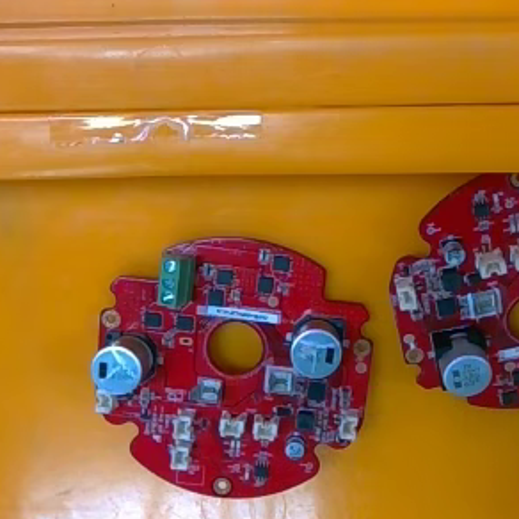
For my lab report, what is the width of the circuit board at pixel (185, 420)?
A: 2.9 centimeters B: 5.0 centimeters C: 8.7 centimeters D: 1.6 centimeters
C
